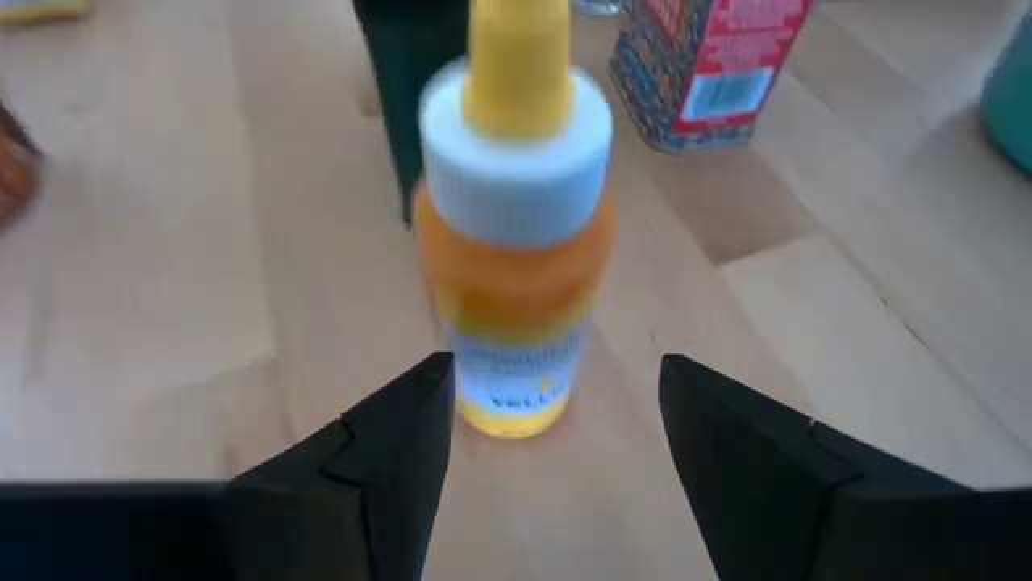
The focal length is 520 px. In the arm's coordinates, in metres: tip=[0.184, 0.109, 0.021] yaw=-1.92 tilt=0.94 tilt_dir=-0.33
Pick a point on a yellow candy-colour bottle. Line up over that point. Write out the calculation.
Yellow candy-colour bottle: pixel (513, 207)
Going straight down, the gripper lands at: (563, 376)
Offset right in the image ≈ -0.009 m
Offset up in the image ≈ 0.005 m
Image right, in the arm's axes = (cos(yaw), sin(yaw)) = (cos(-1.92), sin(-1.92)) = (-0.342, -0.940)
Image up, in the arm's axes = (-sin(yaw), cos(yaw)) = (0.940, -0.342)
Move = offset right × image right + offset up × image up = -0.009 × (-0.342, -0.940) + 0.005 × (0.940, -0.342) = (0.008, 0.007) m
Goal = tip + move = (0.184, 0.109) + (0.008, 0.007) = (0.192, 0.116) m
Distance to move = √(0.008² + 0.007²) = 0.011 m
Lined up to begin with (within 0.02 m)? 0.011 < 0.02, so yes
